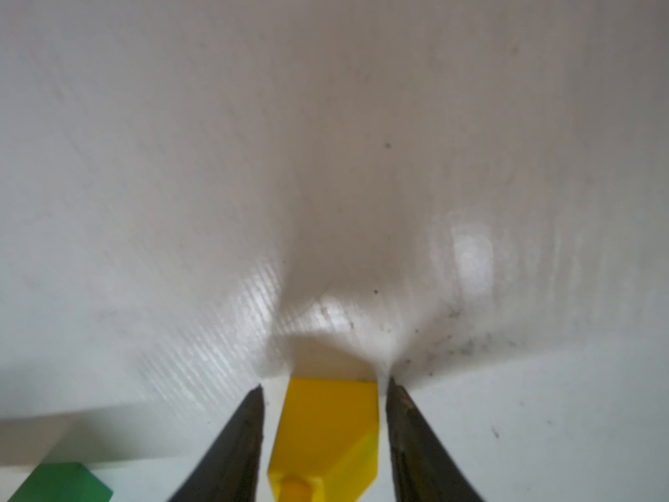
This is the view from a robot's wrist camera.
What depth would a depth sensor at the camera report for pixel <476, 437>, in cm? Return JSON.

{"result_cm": 11.3}

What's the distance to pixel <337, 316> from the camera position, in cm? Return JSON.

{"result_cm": 9.1}

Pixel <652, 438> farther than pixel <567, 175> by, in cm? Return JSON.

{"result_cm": 3.7}

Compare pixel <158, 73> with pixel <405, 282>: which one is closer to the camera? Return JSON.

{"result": "pixel <158, 73>"}

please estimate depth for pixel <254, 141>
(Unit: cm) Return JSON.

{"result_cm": 6.9}

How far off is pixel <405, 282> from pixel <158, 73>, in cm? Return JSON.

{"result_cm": 8.1}

